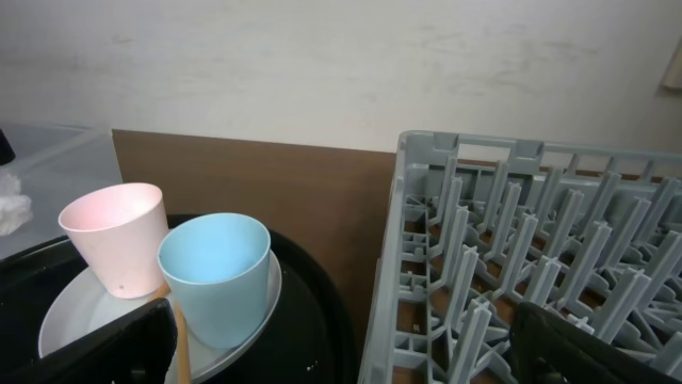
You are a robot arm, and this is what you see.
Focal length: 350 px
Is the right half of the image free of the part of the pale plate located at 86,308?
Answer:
yes
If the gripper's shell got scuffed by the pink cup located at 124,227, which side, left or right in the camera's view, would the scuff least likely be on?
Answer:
right
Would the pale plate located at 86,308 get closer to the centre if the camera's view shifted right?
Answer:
no
